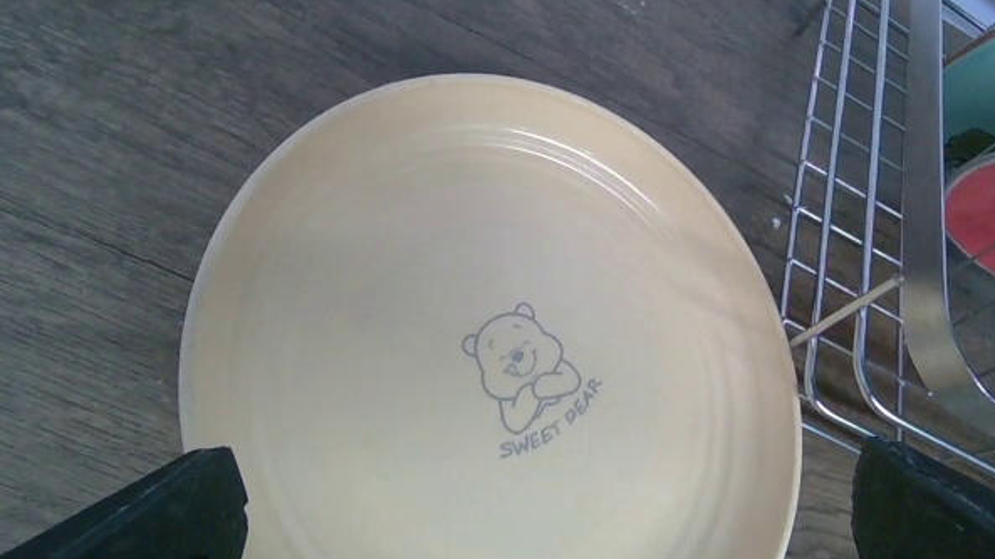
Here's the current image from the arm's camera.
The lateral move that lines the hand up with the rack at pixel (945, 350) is 106 mm right.
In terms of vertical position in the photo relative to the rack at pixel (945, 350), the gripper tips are further down.
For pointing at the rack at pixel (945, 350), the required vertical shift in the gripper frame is down.
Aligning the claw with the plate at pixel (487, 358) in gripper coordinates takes 19 mm left and 52 mm down.
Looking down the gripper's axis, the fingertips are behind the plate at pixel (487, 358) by 108 mm.
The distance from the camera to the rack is 174 mm.
